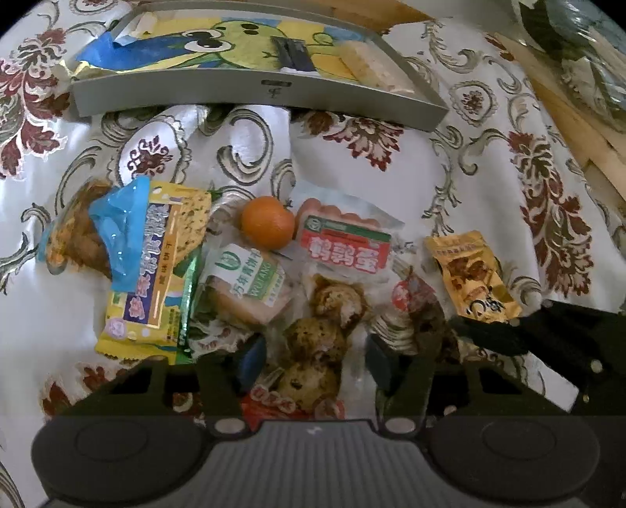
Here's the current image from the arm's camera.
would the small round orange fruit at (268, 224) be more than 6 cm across no
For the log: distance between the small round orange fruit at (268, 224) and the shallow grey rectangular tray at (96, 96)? approx. 18.1 cm
